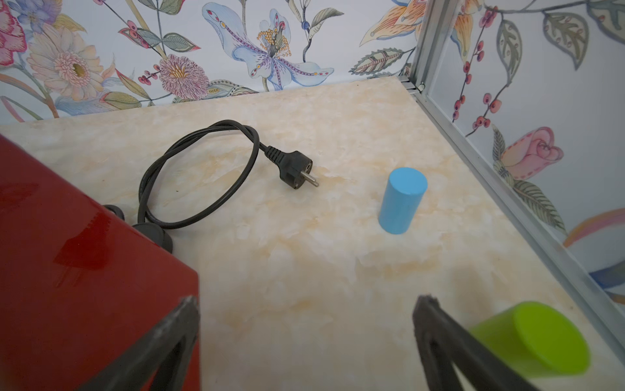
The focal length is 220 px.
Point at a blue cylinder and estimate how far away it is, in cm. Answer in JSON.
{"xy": [403, 200], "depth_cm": 17.9}
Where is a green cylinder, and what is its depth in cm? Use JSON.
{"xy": [535, 338], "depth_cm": 10.8}
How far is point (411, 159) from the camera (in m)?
0.275
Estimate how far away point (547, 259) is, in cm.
23.5
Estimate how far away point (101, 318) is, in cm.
10.8
